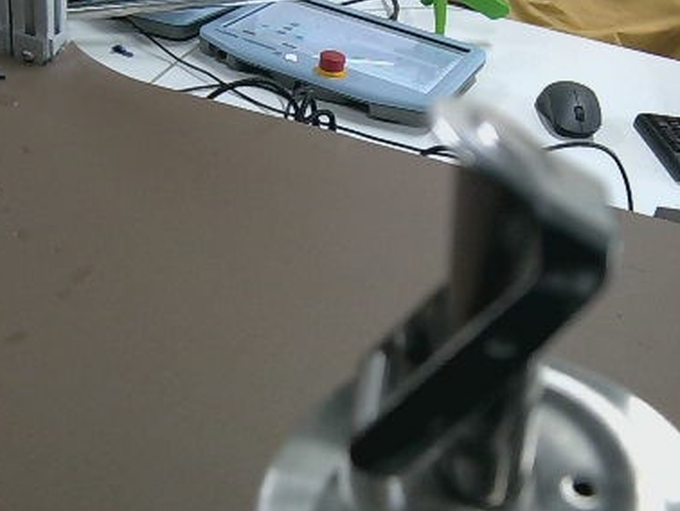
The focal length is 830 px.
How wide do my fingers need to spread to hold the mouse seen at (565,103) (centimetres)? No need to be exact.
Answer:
Roughly 7 cm.
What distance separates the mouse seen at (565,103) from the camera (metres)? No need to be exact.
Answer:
Roughly 0.98 m.
